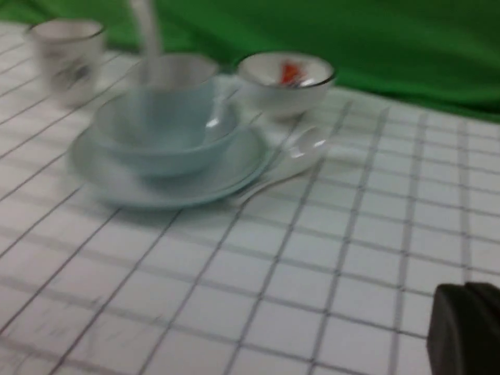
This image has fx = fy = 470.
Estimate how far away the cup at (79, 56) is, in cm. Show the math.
True size ≈ 7.0 cm
Edges: (40, 70), (103, 49)
Apparent size = √((103 − 40)² + (70 − 49)²) = 66 px
Distance = focal length × true size / apparent size = 470 × 7.0 / 66 = 49.8 cm
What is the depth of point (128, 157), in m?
0.385
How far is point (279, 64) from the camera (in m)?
0.572
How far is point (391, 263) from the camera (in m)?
0.367
